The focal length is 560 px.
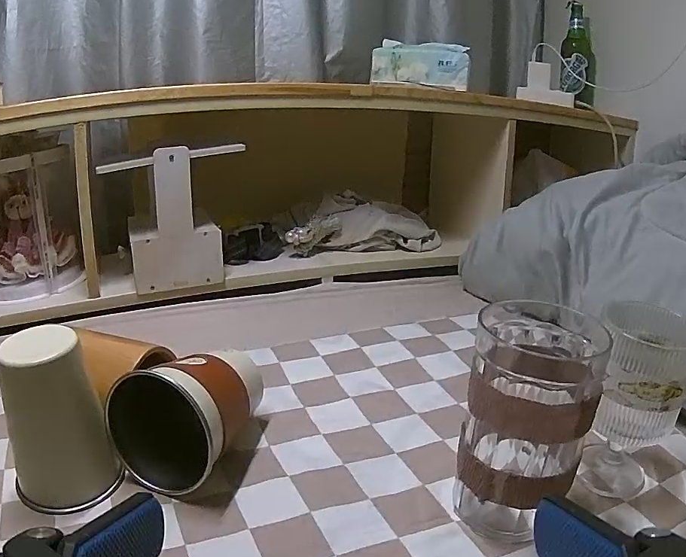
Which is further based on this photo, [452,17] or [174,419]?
[452,17]

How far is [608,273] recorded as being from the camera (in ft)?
2.23

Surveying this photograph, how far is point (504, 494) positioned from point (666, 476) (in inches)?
6.56

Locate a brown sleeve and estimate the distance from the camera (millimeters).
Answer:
(222, 389), 351 millimeters

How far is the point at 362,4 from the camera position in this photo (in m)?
1.09

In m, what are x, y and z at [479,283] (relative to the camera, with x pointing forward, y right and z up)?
(0.871, 0.214, -0.005)

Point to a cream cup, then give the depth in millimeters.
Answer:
[56,420], 305 millimeters

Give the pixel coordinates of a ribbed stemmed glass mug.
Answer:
(641, 393)

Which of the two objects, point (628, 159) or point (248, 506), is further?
point (628, 159)

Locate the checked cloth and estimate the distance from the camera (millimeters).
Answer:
(350, 494), 343 millimeters

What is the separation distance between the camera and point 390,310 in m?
0.79

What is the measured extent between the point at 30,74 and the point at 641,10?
47.87 inches

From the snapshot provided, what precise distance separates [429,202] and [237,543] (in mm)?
995

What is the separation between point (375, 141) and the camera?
1131 mm

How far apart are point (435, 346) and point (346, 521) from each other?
0.25 m

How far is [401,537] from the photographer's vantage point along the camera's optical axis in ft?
1.01

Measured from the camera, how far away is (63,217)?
0.76 metres

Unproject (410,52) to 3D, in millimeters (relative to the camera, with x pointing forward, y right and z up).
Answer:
(984, 121, 424)

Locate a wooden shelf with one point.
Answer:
(200,179)

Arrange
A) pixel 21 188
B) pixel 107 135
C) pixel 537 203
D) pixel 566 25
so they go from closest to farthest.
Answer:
pixel 21 188, pixel 537 203, pixel 107 135, pixel 566 25

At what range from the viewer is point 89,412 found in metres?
0.32

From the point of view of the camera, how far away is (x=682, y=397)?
1.003ft

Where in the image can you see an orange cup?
(120, 353)
